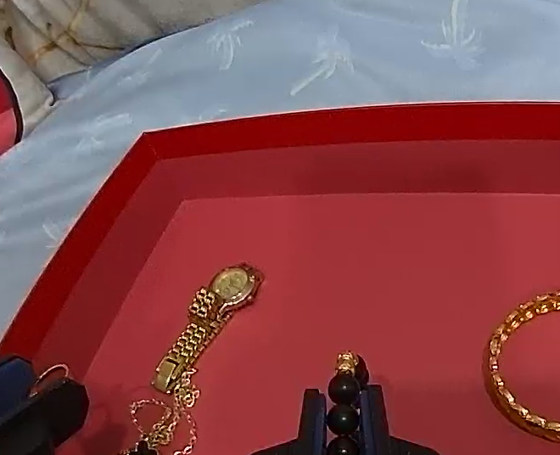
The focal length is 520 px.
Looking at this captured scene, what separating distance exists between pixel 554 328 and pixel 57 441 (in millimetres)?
171

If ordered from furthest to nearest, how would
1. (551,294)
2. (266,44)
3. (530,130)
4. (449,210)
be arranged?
(266,44) > (449,210) > (530,130) > (551,294)

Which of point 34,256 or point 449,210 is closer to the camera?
point 449,210

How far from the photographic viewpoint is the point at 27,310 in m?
0.202

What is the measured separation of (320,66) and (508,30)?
11.7cm

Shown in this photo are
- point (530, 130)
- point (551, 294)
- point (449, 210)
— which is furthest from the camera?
point (449, 210)

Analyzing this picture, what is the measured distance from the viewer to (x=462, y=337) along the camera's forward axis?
179 mm

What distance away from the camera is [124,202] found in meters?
0.257

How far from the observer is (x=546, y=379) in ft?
0.508

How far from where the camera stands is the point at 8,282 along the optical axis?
31.2cm

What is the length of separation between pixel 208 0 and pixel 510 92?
28.2cm

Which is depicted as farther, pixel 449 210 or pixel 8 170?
pixel 8 170

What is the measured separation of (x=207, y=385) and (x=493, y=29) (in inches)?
9.16

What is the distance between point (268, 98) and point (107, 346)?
0.588ft

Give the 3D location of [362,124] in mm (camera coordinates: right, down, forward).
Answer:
(35, -45, 225)

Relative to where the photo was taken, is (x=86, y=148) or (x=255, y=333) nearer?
(x=255, y=333)

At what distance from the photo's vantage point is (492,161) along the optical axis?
0.213 meters

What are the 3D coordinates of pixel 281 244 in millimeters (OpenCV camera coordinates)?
(1, 8, 245)

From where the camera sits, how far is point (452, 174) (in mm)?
225

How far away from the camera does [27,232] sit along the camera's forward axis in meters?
0.339

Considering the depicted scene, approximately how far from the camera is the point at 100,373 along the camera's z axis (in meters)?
0.225

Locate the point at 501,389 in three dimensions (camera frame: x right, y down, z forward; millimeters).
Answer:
(70, 51, 152)

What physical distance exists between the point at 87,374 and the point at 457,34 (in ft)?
0.857
